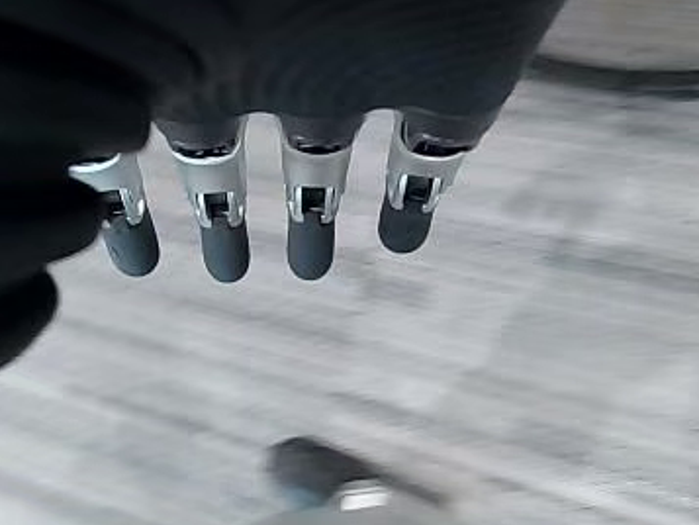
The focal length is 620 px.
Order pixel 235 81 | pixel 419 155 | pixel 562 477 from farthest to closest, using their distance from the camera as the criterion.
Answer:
1. pixel 562 477
2. pixel 419 155
3. pixel 235 81

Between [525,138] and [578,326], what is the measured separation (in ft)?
0.584

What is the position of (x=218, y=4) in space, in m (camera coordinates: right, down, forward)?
(-0.013, -0.026, 0.063)

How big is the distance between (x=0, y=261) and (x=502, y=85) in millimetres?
72

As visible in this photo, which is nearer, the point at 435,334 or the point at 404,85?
the point at 404,85

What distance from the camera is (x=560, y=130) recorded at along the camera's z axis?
593 millimetres

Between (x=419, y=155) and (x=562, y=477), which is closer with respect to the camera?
(x=419, y=155)

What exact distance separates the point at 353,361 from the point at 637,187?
0.298m

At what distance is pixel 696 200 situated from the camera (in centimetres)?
56.7

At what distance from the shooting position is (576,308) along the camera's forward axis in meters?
0.580

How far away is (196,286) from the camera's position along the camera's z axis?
66.8cm

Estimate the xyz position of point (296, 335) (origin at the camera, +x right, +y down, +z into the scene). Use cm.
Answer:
(-5.5, 7.7, 63.6)

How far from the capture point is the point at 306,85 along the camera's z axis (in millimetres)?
78

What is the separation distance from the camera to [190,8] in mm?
61

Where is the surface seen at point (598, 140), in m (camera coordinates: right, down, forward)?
(0.218, -0.108, 0.585)

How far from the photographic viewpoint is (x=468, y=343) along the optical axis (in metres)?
0.596

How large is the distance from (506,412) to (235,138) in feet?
1.578

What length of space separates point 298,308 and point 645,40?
0.395 m

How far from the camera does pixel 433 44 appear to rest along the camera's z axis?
7.6 cm

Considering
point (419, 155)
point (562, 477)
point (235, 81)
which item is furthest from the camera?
point (562, 477)

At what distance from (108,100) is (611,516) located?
61.2cm

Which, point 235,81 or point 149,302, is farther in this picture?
point 149,302

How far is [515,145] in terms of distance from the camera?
600mm
